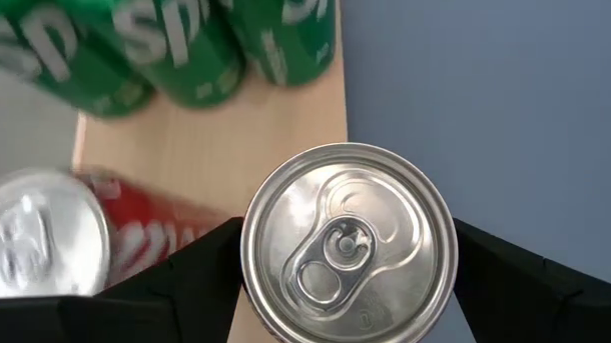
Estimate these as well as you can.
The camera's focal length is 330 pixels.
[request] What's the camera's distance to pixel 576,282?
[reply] ~2.4 inches
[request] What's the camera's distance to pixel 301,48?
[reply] ~7.1 inches
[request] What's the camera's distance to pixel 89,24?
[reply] ~5.8 inches
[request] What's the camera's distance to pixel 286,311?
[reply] ~2.9 inches
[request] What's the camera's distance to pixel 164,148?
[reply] ~9.5 inches
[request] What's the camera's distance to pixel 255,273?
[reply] ~3.0 inches
